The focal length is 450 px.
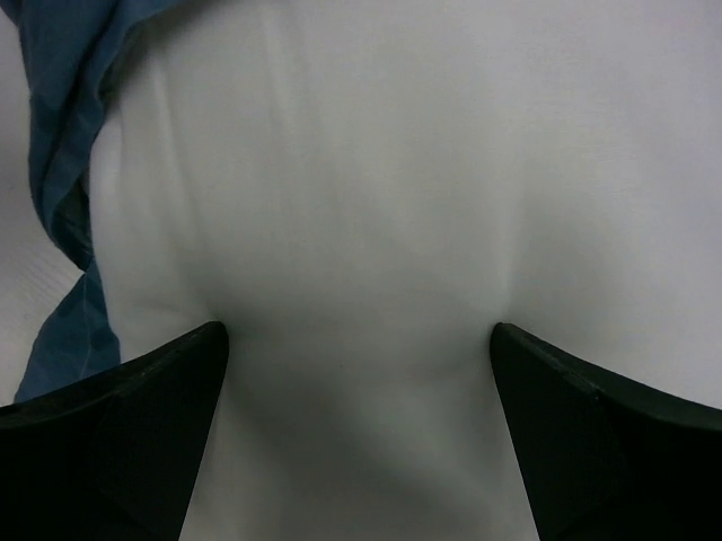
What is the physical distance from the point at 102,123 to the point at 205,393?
0.302 feet

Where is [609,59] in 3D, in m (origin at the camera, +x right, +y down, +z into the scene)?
(0.081, -0.067, 0.141)

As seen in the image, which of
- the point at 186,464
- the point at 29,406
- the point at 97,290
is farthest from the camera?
the point at 97,290

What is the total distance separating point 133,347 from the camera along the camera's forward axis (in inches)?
6.05

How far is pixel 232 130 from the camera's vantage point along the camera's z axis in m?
0.138

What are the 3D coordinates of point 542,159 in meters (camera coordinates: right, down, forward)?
(0.059, -0.035, 0.142)

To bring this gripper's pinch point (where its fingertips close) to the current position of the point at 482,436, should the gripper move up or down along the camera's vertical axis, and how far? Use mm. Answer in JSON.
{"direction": "down", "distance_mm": 39}

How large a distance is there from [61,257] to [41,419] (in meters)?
0.232

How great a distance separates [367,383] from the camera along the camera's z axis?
0.482 ft

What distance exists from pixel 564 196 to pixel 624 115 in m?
0.033

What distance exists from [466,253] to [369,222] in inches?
1.28

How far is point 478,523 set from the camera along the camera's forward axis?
15.4cm

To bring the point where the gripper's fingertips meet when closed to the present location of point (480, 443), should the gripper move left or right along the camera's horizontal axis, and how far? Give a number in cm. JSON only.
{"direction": "right", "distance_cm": 4.4}

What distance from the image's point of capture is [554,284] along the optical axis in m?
0.145

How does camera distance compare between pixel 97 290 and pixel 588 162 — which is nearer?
pixel 588 162

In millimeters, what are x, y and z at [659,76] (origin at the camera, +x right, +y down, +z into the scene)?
(97, -62, 142)

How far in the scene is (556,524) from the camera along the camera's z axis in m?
0.100

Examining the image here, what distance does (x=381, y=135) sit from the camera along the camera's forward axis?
0.454 feet

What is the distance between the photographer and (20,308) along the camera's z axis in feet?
0.839

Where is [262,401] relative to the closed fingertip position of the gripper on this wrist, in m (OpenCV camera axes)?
(-0.030, 0.027, 0.003)

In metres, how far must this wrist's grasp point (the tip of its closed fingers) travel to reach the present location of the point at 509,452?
0.071

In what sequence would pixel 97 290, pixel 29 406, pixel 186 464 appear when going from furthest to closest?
1. pixel 97 290
2. pixel 186 464
3. pixel 29 406

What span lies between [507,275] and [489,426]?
5.2 cm

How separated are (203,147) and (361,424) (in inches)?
4.09

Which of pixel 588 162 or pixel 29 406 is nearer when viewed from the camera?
pixel 29 406

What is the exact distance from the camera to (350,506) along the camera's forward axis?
0.510ft

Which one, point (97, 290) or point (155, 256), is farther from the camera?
point (97, 290)
